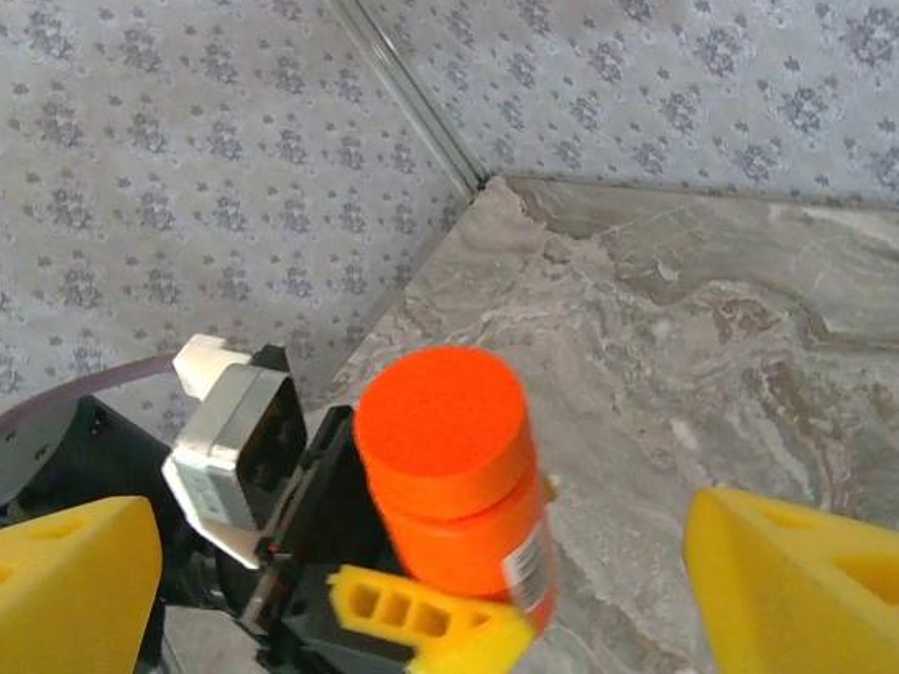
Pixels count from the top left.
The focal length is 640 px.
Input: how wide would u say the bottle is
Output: 1.9 inches
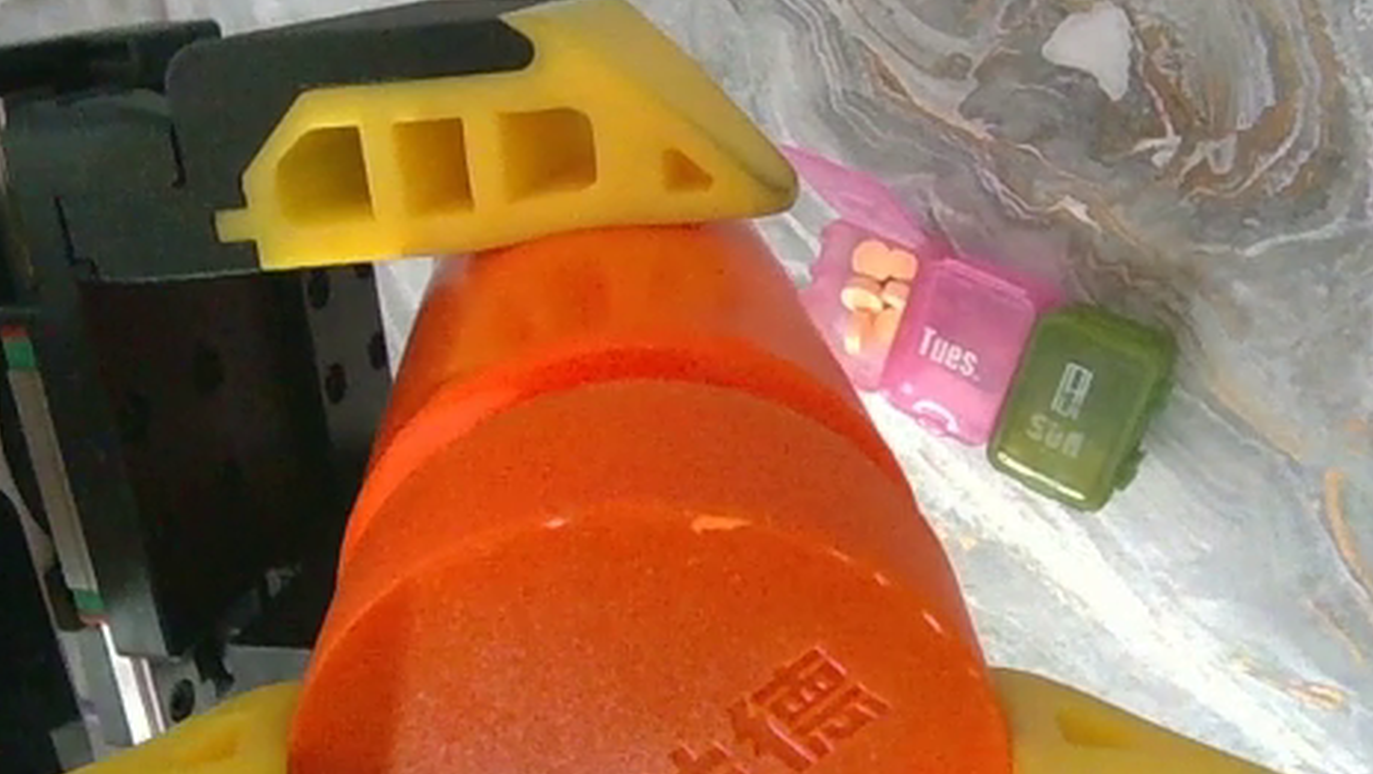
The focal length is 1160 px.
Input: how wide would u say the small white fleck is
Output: 0.7 inches
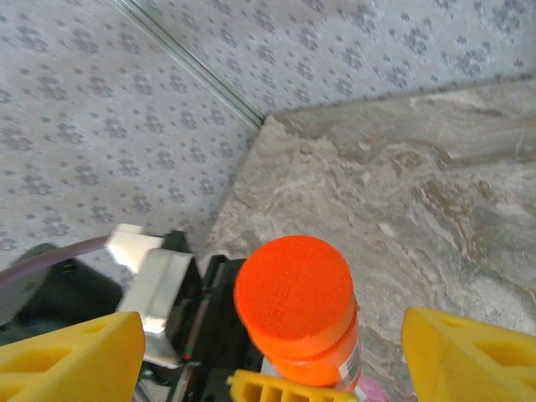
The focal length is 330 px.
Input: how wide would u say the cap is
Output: 1.9 inches
